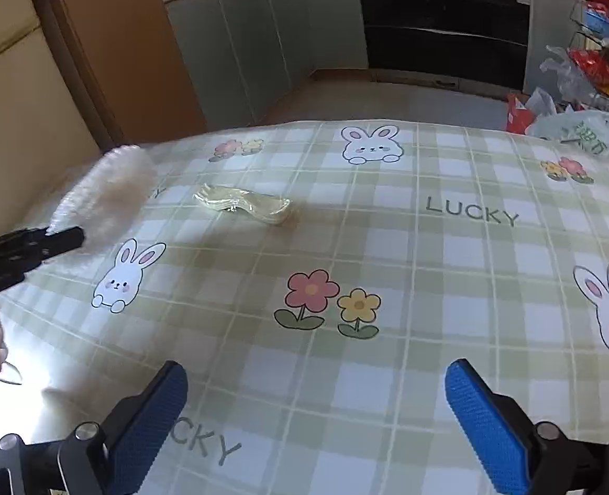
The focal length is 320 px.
point (368,454)/point (287,295) farther from lens ... Point (287,295).
deeper object, point (103,279) vs point (314,385) ... Point (103,279).
camera distance difference point (306,29) vs point (223,217) ... 125.8 cm.
